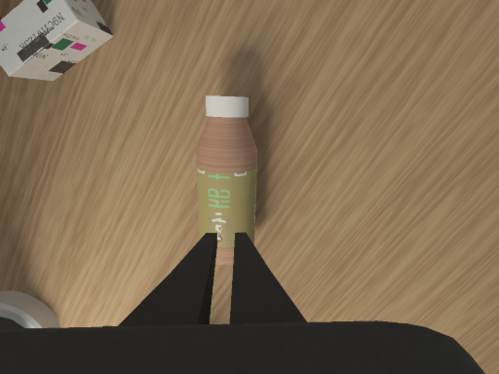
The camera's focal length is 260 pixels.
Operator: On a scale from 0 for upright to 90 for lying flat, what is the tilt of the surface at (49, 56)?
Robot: 0 deg
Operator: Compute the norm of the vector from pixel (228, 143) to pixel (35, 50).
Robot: 134 millimeters
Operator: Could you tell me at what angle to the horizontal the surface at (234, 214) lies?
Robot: 21 deg
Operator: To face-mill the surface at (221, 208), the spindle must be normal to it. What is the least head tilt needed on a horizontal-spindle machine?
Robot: 88 deg
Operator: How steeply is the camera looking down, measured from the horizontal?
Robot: 72 deg
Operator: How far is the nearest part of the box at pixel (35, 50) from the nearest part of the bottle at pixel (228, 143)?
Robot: 84 millimeters
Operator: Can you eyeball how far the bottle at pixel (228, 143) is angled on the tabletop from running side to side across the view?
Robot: 88 deg
